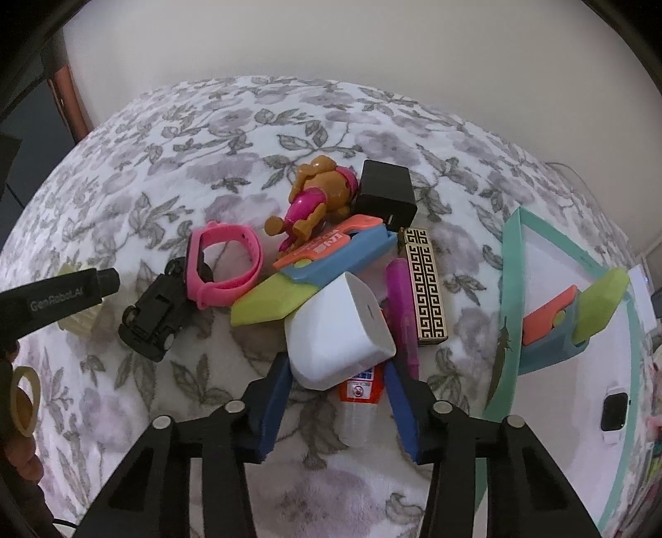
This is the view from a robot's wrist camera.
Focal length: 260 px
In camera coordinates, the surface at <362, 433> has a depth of twelve centimetres.
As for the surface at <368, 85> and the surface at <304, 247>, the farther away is the surface at <368, 85>.
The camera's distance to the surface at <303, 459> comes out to twelve centimetres.
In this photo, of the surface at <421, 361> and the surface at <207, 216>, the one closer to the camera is the surface at <421, 361>.
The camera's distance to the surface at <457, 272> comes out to seventeen centimetres.
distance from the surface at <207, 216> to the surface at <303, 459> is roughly nineteen centimetres
